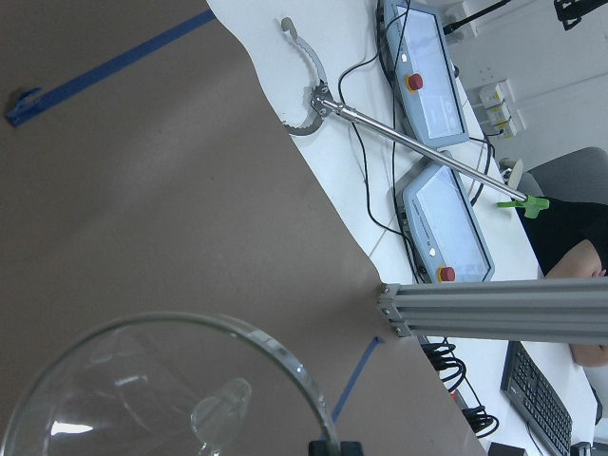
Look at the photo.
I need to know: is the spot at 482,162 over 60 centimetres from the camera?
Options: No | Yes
Yes
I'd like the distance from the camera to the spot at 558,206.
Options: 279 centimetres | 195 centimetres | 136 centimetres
136 centimetres
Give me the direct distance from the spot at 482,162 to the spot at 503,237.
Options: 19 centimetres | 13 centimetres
19 centimetres
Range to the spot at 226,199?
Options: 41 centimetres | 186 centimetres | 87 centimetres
41 centimetres
